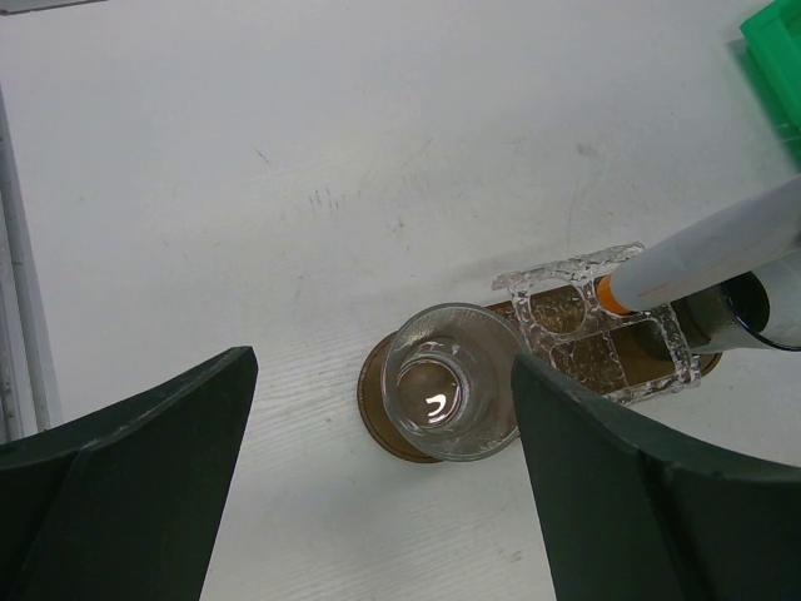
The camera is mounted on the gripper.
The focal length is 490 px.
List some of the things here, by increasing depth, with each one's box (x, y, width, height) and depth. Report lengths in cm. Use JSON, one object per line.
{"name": "white tube", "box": [610, 177, 191, 134], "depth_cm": 21.0}
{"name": "brown wooden tray", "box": [357, 302, 365, 161], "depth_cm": 31.9}
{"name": "clear glass cup", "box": [382, 303, 146, 158], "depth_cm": 33.6}
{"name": "clear glass cup", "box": [683, 252, 118, 102], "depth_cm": 34.3}

